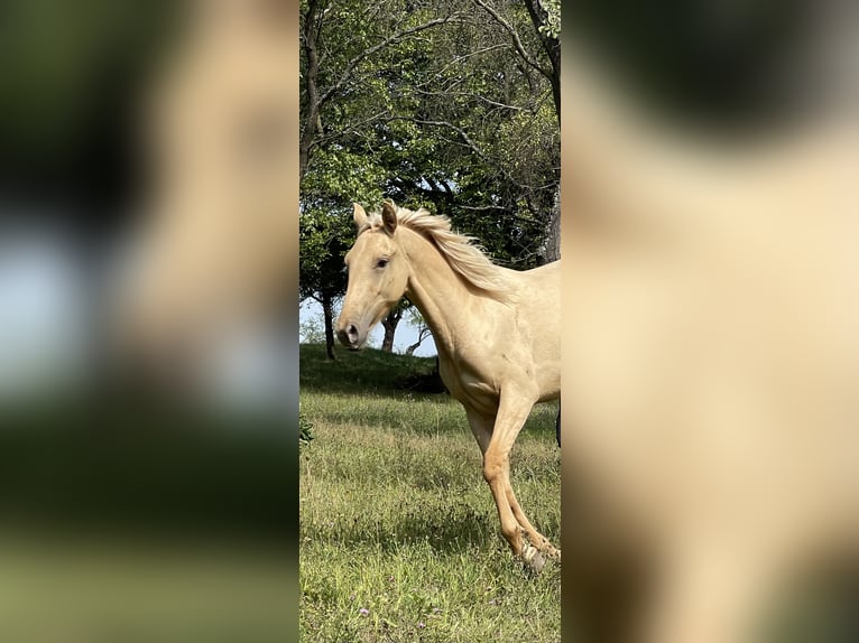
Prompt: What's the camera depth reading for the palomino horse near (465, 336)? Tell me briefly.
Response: Estimated at 490 cm.

